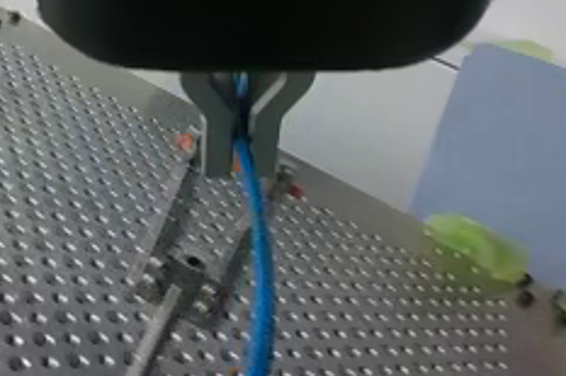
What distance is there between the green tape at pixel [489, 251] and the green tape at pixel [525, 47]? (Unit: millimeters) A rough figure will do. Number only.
540

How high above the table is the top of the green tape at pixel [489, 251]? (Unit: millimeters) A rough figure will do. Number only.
29

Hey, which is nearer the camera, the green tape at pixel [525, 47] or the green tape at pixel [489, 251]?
green tape at pixel [489, 251]

